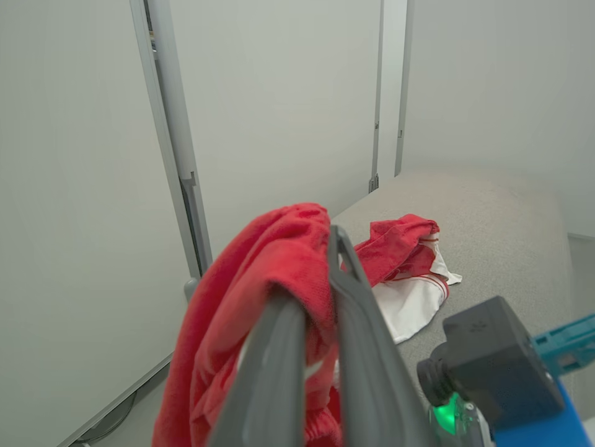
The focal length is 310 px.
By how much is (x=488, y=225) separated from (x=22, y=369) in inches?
37.31

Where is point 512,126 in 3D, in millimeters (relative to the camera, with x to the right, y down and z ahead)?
(874, -396, 1127)

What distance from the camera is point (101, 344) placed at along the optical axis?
2.121 ft

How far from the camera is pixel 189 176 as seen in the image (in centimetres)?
72.6

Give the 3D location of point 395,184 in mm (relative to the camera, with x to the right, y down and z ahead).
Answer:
(343, -136, 1029)

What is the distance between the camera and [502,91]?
109.7 cm

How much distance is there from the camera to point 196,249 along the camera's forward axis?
798mm

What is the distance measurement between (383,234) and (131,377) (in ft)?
2.159

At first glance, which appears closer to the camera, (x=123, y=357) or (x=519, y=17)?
(x=123, y=357)

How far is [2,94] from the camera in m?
0.445

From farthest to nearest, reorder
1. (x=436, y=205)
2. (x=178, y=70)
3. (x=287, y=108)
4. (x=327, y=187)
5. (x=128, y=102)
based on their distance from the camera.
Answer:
(x=327, y=187) > (x=287, y=108) > (x=436, y=205) > (x=178, y=70) > (x=128, y=102)

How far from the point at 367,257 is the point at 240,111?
541mm

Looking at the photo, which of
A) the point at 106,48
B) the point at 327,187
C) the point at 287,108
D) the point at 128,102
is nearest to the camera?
the point at 106,48

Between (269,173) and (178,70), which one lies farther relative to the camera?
(269,173)

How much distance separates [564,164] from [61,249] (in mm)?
1600

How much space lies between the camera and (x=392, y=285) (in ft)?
1.601

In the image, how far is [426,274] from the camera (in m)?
0.454

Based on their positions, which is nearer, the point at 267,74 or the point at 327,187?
the point at 267,74

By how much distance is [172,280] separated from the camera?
756mm

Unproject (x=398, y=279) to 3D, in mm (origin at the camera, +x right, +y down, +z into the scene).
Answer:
(165, 91, 482)

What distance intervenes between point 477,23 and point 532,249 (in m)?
0.974

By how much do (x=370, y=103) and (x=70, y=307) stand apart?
1269 millimetres

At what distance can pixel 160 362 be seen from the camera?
0.775 metres
